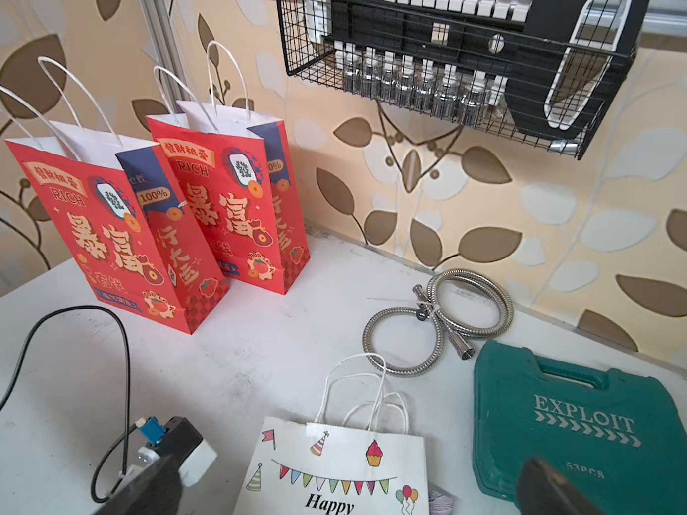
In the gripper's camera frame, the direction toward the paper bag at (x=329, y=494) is down.
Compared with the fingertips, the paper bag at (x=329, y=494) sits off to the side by 2.5 centimetres to the left.
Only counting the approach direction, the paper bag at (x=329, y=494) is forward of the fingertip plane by 18.1 centimetres.
